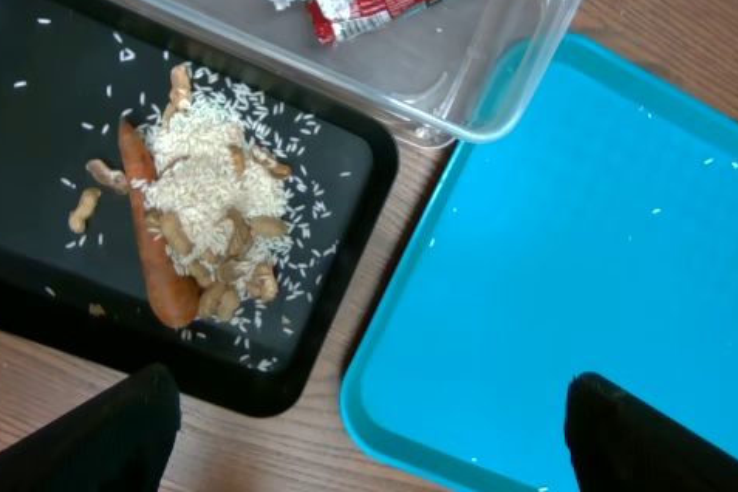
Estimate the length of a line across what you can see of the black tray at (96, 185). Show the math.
Physical size ≈ 19.6 cm
Edges: (30, 338), (165, 29)
Size in pixels = √((165 − 30)² + (338 − 29)²) = 337 px
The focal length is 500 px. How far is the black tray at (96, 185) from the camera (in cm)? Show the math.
Distance = focal length × physical size / size in pixels = 500 × 19.6 / 337 = 29.1 cm
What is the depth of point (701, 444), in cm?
6.6
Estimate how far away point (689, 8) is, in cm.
33.3
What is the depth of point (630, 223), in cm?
34.4
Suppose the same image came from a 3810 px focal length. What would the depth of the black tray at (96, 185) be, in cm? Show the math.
Distance = focal length × physical size / size in pixels = 3810 × 19.6 / 337 = 221.6 cm
